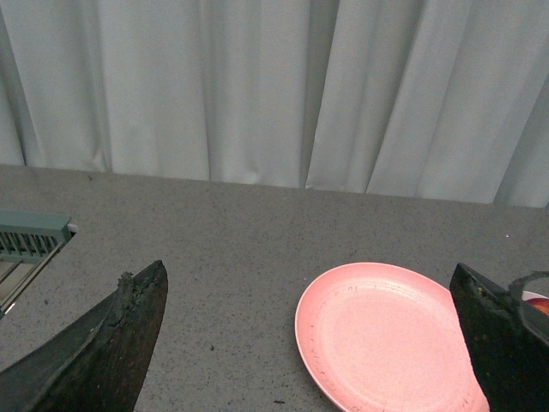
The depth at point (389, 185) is 27 inches.
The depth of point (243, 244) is 22 inches.
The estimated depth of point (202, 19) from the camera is 22 inches.
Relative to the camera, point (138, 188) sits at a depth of 27 inches.
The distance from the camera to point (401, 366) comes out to 15 inches.
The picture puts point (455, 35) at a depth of 21 inches.
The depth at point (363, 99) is 24 inches.
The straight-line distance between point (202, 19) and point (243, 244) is 15 inches.
